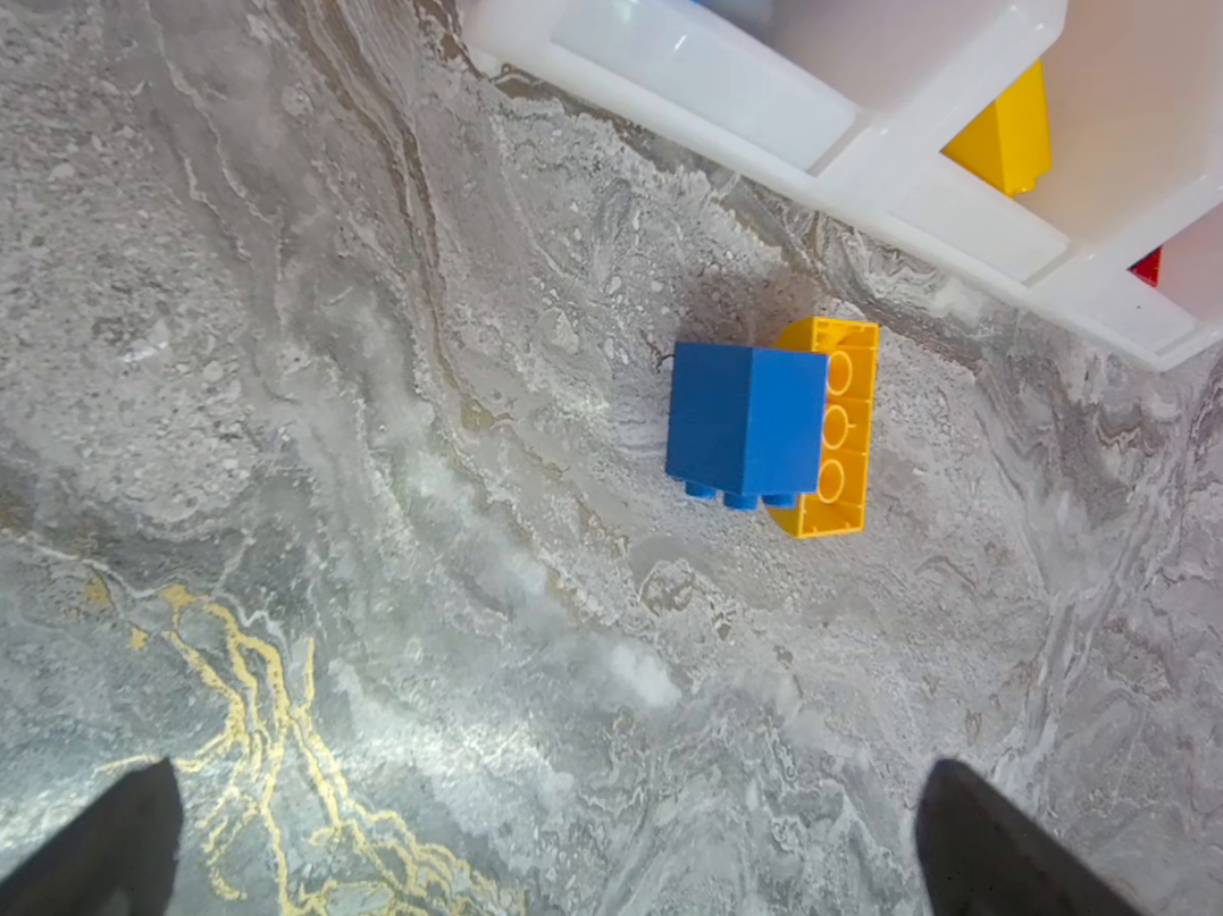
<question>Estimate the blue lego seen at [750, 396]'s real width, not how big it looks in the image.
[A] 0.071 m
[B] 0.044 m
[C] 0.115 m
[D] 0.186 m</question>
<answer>[B]</answer>
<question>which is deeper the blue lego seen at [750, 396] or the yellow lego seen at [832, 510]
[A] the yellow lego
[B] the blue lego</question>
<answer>[A]</answer>
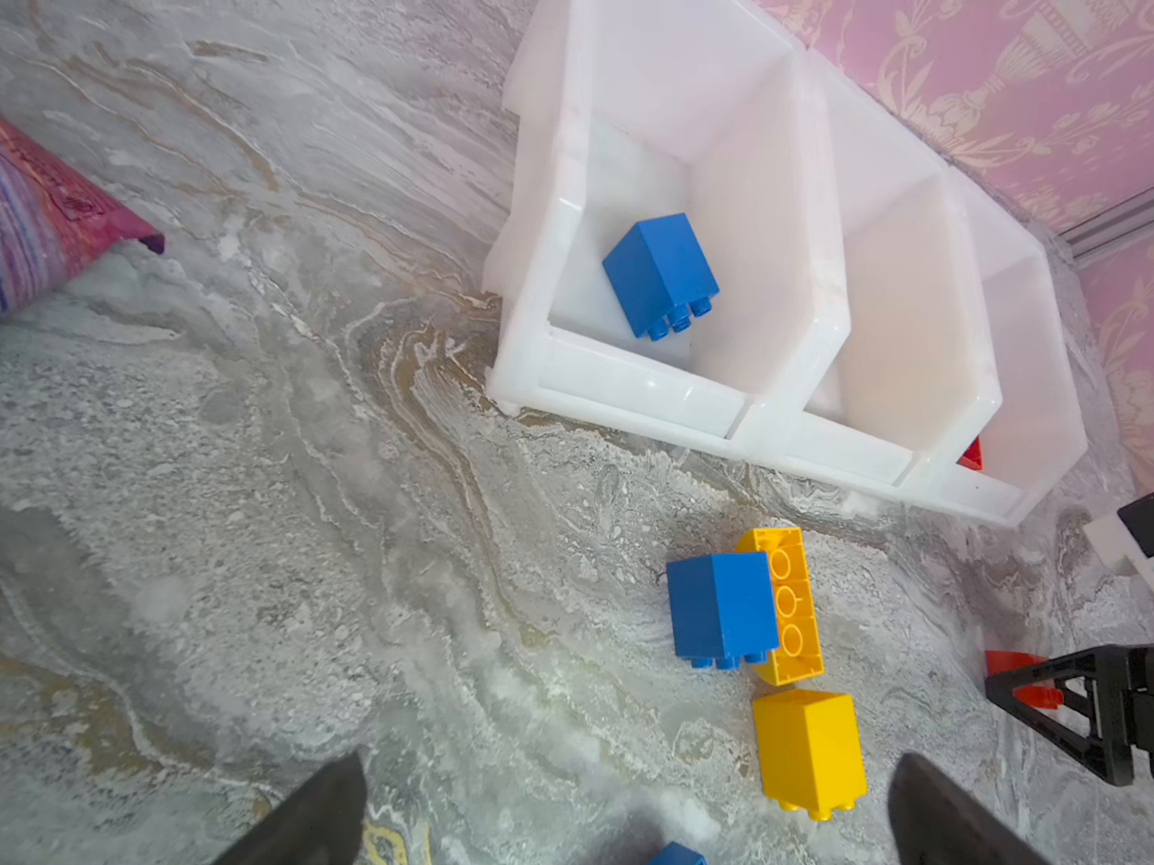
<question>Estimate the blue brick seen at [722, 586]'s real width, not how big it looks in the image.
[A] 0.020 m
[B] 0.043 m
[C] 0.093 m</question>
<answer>[B]</answer>
